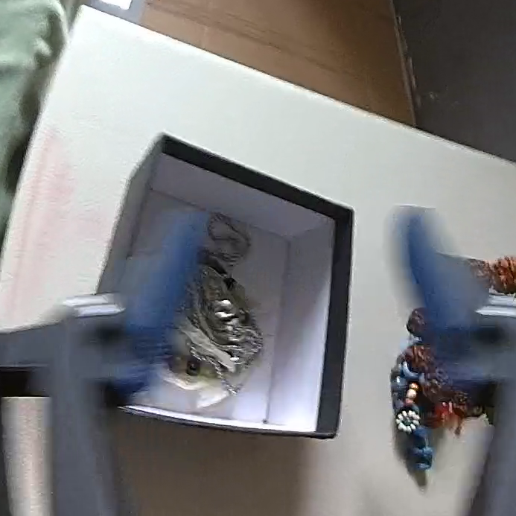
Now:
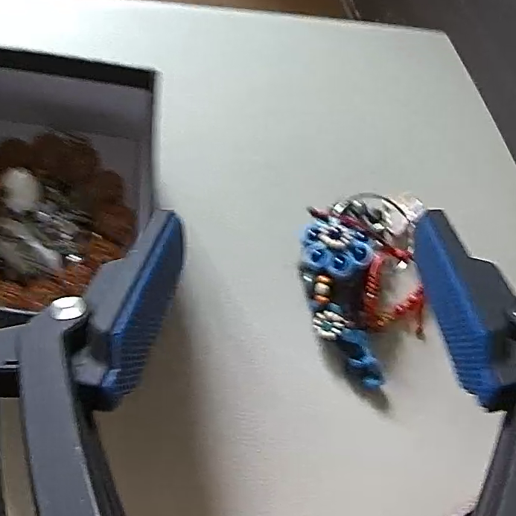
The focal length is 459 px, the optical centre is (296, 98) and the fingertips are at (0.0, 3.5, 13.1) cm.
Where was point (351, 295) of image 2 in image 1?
[425, 400]
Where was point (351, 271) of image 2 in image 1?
[435, 384]
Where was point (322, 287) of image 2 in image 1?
[411, 392]
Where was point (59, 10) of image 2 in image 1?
[202, 71]
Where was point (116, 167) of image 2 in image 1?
[266, 263]
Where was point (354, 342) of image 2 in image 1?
[421, 435]
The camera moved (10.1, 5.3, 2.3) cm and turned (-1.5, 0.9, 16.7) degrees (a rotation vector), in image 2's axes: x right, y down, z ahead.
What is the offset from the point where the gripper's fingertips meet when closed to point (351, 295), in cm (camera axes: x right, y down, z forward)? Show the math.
In image 1: (425, 400)
Lens distortion: too large to triangulate
Depth by eye ≈ 21.7 cm
Right of the camera ≈ 2.8 cm
Down from the camera ≈ 10.0 cm
From the fingertips = (right, down, depth) - fingertips = (2.8, 10.0, 21.7) - (0.0, 3.5, 13.1) = (2.8, 6.5, 8.6) cm
Between the fingers? no
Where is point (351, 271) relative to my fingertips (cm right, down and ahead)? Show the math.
In image 1: (435, 384)
Lens distortion: too large to triangulate
Depth by eye ≈ 21.8 cm
Right of the camera ≈ 2.8 cm
Down from the camera ≈ 8.7 cm
From the fingertips = (right, down, depth) - fingertips = (2.8, 8.7, 21.8) - (0.0, 3.5, 13.1) = (2.8, 5.2, 8.7) cm
Between the fingers? no
